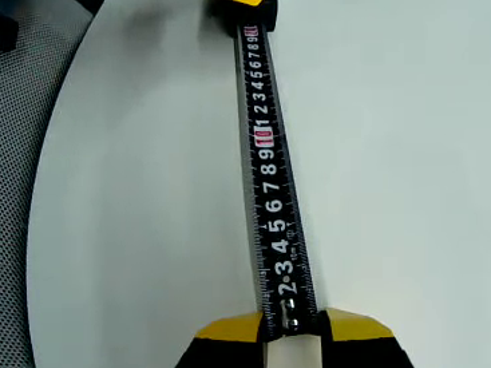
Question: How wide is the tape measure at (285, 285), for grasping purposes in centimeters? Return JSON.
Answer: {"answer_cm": 2.3}

